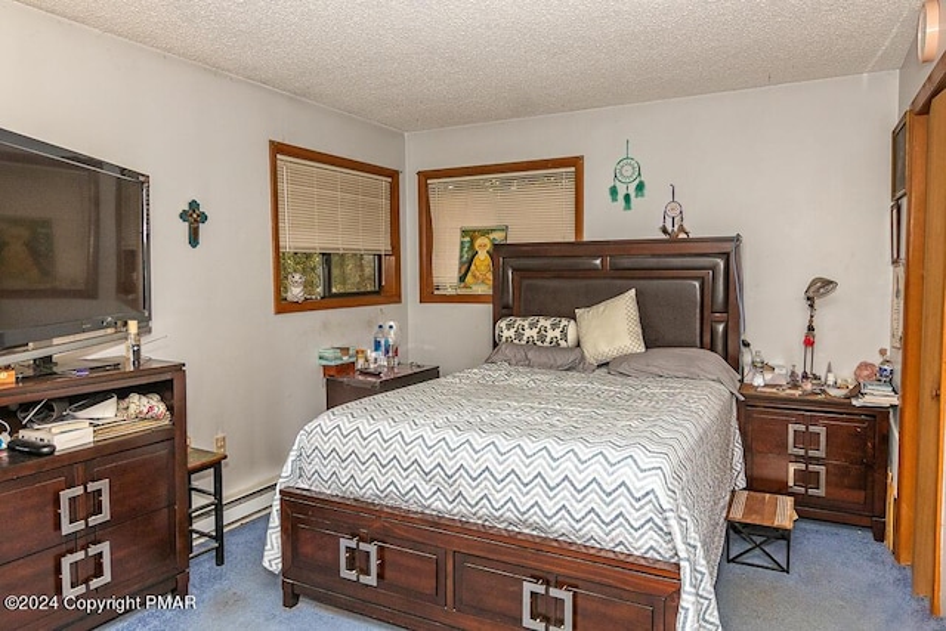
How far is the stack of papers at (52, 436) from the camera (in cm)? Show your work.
Edges: (18, 438), (93, 428)
True span across the view ≈ 28.8 cm
Apparent span = sqrt((93 - 18)^2 + (438 - 428)^2) = 76 px
Focal length ≈ 650 px
Distance = focal length * true span / apparent span = 650 * 28.8 / 76 = 246.3 cm
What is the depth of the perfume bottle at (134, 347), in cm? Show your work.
Edges: (133, 319), (134, 369)
True span across the view ≈ 21.9 cm
Apparent span = sqrt((134 - 133)^2 + (369 - 319)^2) = 50 px
Distance = focal length * true span / apparent span = 650 * 21.9 / 50 = 284.7 cm
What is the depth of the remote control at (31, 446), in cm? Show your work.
Edges: (7, 444), (55, 452)
True span across the view ≈ 18.1 cm
Apparent span = sqrt((55 - 7)^2 + (452 - 444)^2) = 49 px
Distance = focal length * true span / apparent span = 650 * 18.1 / 49 = 240.1 cm
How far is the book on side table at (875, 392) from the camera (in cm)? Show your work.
Edges: (851, 398), (899, 399)
True span across the view ≈ 25.6 cm
Apparent span = sqrt((899 - 851)^2 + (399 - 398)^2) = 48 px
Distance = focal length * true span / apparent span = 650 * 25.6 / 48 = 346.7 cm
